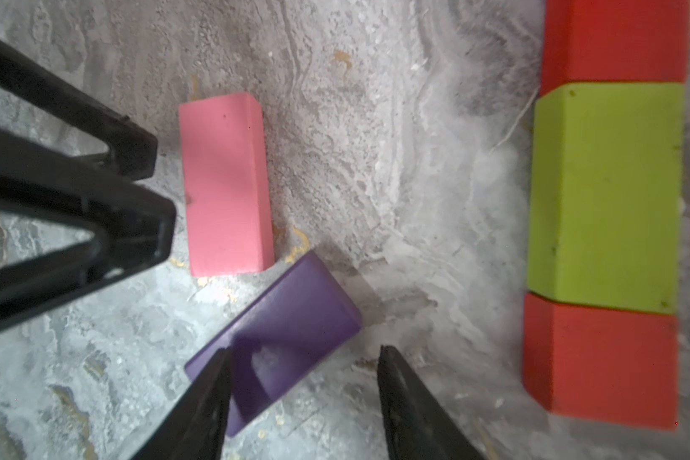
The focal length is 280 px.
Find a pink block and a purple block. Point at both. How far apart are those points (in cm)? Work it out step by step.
Pink block: pixel (230, 245), depth ≈ 9.8 cm
Purple block: pixel (301, 320), depth ≈ 9.2 cm
Gap in the image plane ≈ 3.3 cm
Depth gap = 9.8 − 9.2 = 0.6 cm
Straight-line distance = √(gap in the image plane² + depth gap²) = √(3.3² + 0.6²) = 3.4 cm
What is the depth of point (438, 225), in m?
0.101
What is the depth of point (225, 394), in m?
0.073
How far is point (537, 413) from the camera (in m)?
0.094
